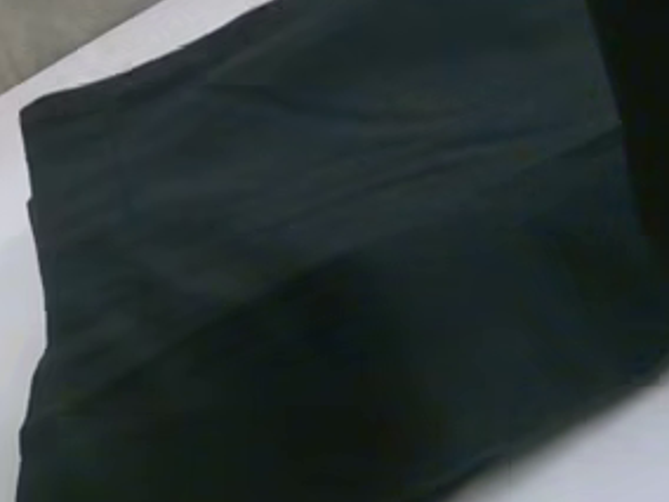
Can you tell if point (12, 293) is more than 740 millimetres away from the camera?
No.
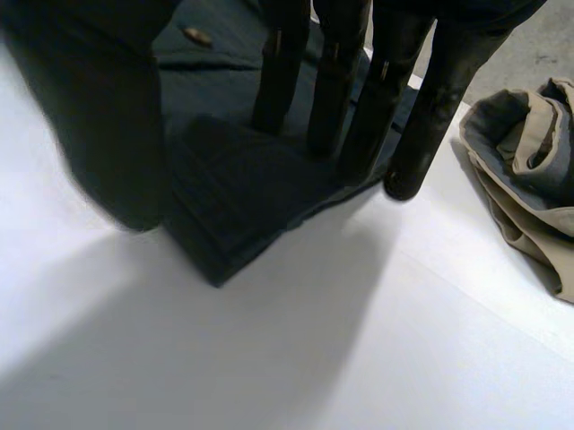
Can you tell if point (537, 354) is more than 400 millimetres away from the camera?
No.
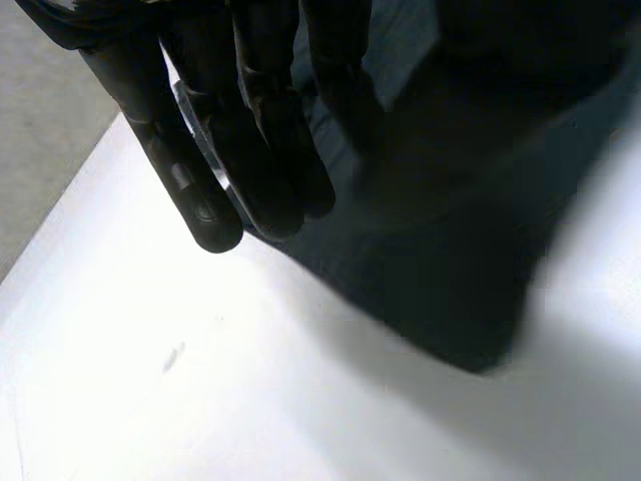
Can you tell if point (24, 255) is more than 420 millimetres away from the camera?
Yes.
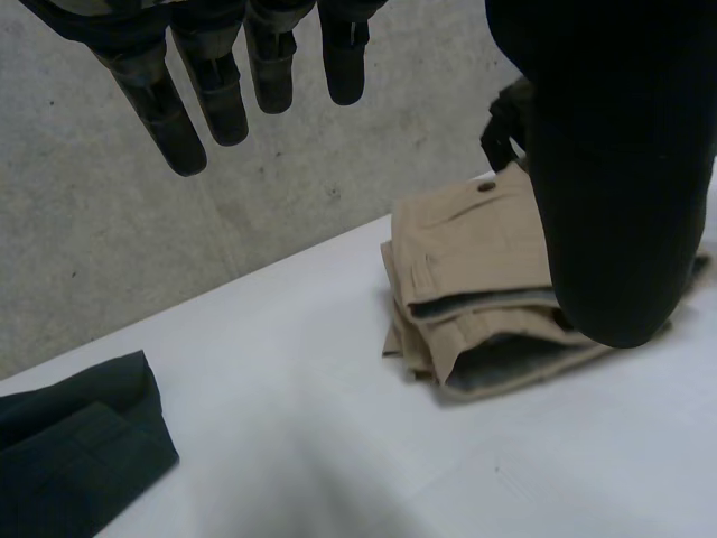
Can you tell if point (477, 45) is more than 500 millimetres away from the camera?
Yes.
